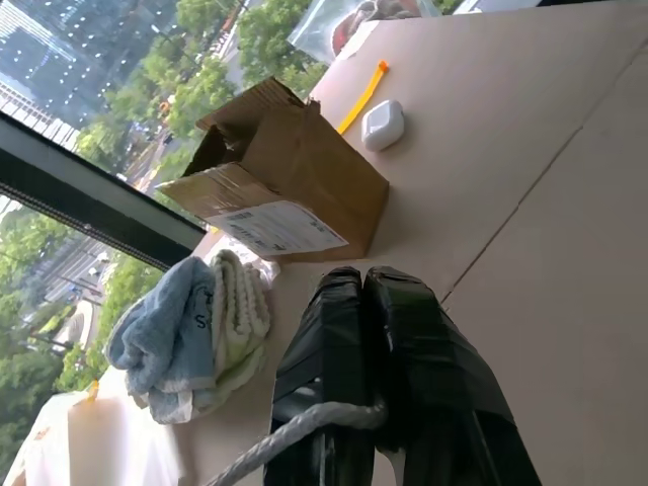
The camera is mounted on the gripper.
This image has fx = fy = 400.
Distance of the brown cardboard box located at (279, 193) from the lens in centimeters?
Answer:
28.1
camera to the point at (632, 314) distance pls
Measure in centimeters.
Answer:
17.9
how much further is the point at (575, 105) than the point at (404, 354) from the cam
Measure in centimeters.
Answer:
19.0
